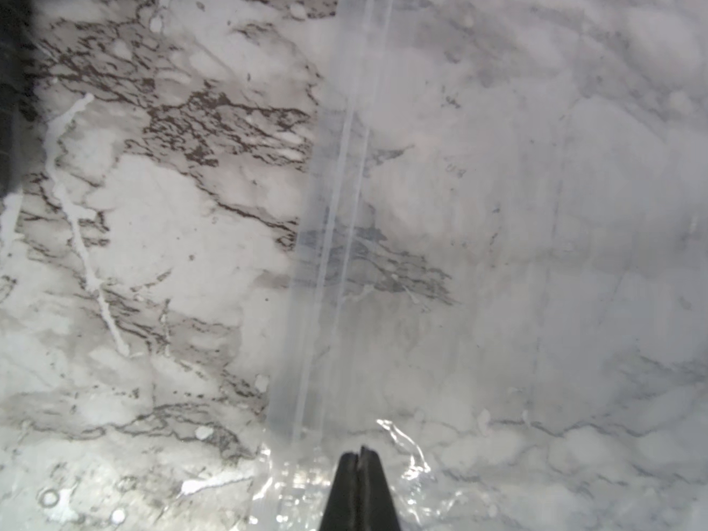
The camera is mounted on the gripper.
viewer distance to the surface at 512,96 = 14.9 centimetres
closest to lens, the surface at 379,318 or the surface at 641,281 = the surface at 379,318
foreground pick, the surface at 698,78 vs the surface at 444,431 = the surface at 444,431
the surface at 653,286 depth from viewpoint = 15.7 centimetres
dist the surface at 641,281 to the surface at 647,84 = 8.3 centimetres
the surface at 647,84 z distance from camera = 16.2 centimetres
